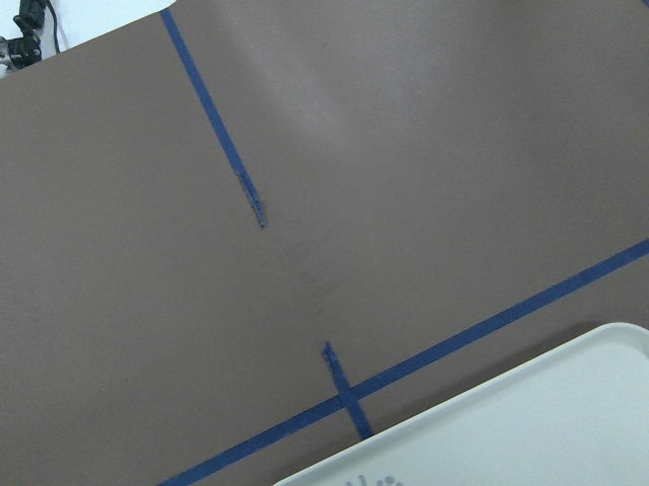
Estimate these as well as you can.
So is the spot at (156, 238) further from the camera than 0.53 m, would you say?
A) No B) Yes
A
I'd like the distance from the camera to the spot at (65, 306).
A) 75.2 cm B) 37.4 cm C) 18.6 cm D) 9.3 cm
B
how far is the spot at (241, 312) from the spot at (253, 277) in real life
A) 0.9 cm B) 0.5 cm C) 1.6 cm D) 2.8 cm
D
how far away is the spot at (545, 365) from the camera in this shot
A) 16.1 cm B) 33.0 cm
B
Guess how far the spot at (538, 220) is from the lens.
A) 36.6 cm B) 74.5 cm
A
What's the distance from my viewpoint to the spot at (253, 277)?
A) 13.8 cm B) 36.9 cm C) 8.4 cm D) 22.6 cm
B
